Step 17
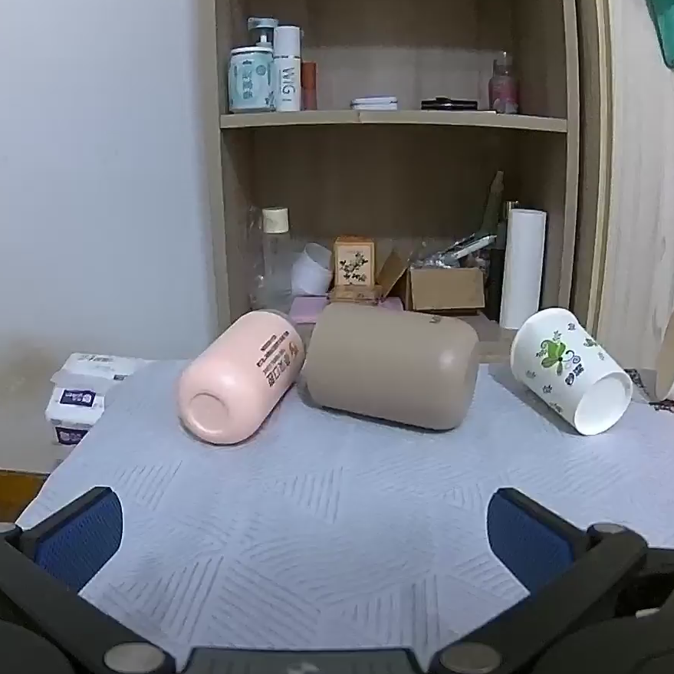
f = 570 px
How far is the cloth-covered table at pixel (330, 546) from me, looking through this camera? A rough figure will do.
27 cm.
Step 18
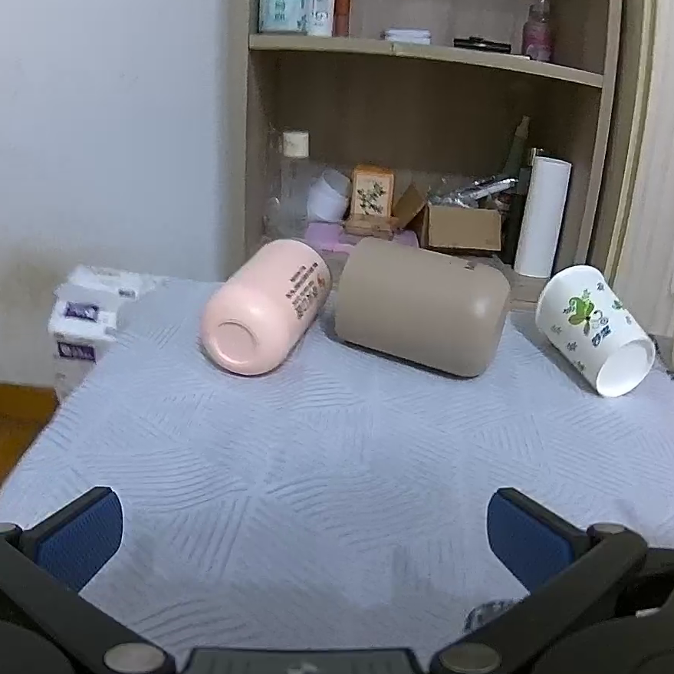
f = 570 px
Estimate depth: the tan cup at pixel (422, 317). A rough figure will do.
36 cm.
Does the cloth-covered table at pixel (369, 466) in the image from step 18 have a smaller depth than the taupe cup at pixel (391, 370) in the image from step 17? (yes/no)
Yes.
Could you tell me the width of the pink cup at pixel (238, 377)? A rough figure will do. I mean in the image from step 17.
6 cm.
